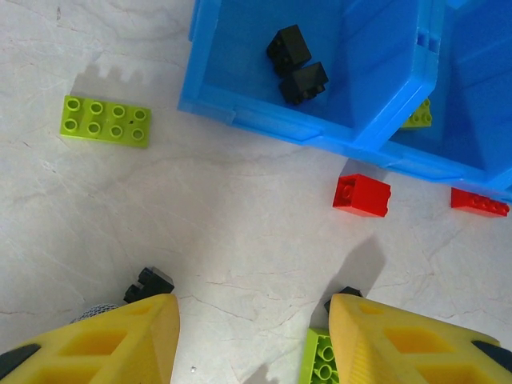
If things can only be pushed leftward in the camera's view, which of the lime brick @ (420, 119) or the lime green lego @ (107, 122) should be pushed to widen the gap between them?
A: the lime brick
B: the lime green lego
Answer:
B: the lime green lego
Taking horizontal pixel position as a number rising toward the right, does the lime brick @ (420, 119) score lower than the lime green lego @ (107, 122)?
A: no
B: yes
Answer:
A: no
